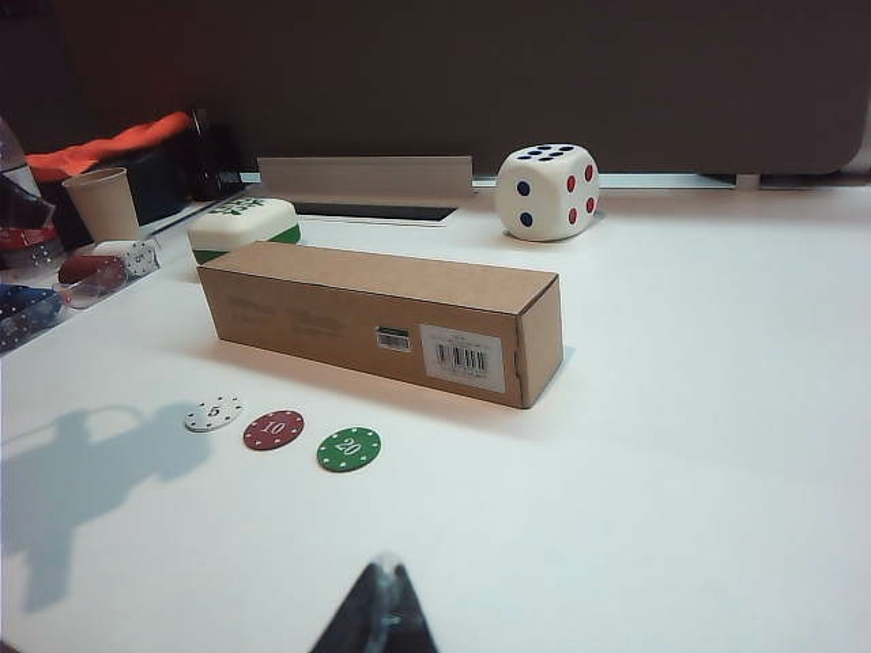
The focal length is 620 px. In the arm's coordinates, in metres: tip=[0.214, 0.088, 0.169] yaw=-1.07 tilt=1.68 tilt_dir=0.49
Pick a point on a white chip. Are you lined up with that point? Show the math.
White chip: pixel (212, 414)
Where the gripper would land if it went straight down: below the picture
Gap right in the picture ≈ -0.175 m
Gap up in the picture ≈ 0.286 m
Picture right, in the arm's axes = (cos(yaw), sin(yaw)) = (cos(-1.07), sin(-1.07)) = (0.480, -0.877)
Picture up, in the arm's axes = (-sin(yaw), cos(yaw)) = (0.877, 0.480)
Move = gap right × picture right + gap up × picture up = -0.175 × (0.480, -0.877) + 0.286 × (0.877, 0.480) = (0.167, 0.291) m
New position = tip + move = (0.214, 0.088) + (0.167, 0.291) = (0.381, 0.379) m
Length of the move = √(0.167² + 0.291²) = 0.336 m
Lined up (within 0.02 m)? 0.336 ≥ 0.02, so no
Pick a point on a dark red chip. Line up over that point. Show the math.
Dark red chip: pixel (274, 429)
Where the gripper would land if it went straight down: below the picture
Gap right in the picture ≈ -0.124 m
Gap up in the picture ≈ 0.261 m
Picture right, in the arm's axes = (cos(yaw), sin(yaw)) = (cos(-1.07), sin(-1.07)) = (0.480, -0.877)
Picture up, in the arm's axes = (-sin(yaw), cos(yaw)) = (0.877, 0.480)
Move = gap right × picture right + gap up × picture up = -0.124 × (0.480, -0.877) + 0.261 × (0.877, 0.480) = (0.169, 0.234) m
New position = tip + move = (0.214, 0.088) + (0.169, 0.234) = (0.383, 0.322) m
Length of the move = √(0.169² + 0.234²) = 0.289 m
Lined up to begin with (within 0.02 m)? 0.289 ≥ 0.02, so no
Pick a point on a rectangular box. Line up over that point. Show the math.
Rectangular box: pixel (470, 329)
Where the gripper would land if it went straight down: below the picture
Gap right in the picture ≈ 0.009 m
Gap up in the picture ≈ 0.272 m
Picture right, in the arm's axes = (cos(yaw), sin(yaw)) = (cos(-1.07), sin(-1.07)) = (0.480, -0.877)
Picture up, in the arm's axes = (-sin(yaw), cos(yaw)) = (0.877, 0.480)
Move = gap right × picture right + gap up × picture up = 0.009 × (0.480, -0.877) + 0.272 × (0.877, 0.480) = (0.243, 0.123) m
New position = tip + move = (0.214, 0.088) + (0.243, 0.123) = (0.457, 0.211) m
Length of the move = √(0.243² + 0.123²) = 0.272 m
Lined up to begin with (within 0.02 m)? 0.272 ≥ 0.02, so no
